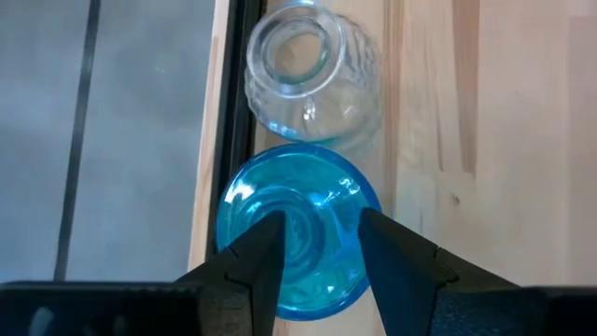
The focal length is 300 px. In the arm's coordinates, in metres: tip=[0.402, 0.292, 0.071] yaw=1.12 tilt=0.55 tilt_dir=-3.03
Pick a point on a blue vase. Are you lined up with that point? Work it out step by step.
Blue vase: pixel (298, 224)
Going straight down, the gripper lands at: (328, 223)
Error right in the picture: about -0.009 m
Error up in the picture: about 0.000 m
Picture right, in the arm's axes = (cos(yaw), sin(yaw)) = (cos(1.12), sin(1.12)) = (0.436, 0.900)
Picture up, in the arm's axes = (-sin(yaw), cos(yaw)) = (-0.900, 0.436)
Move = error right * picture right + error up * picture up = -0.009 * (0.436, 0.900) + 0.000 * (-0.900, 0.436) = (-0.004, -0.008) m
Target = tip + move = (0.402, 0.292) + (-0.004, -0.008) = (0.398, 0.284) m
Distance to move = sqrt((-0.004)^2 + (-0.008)^2) = 0.009 m
Lined up (within 0.02 m)? 0.009 < 0.02, so yes
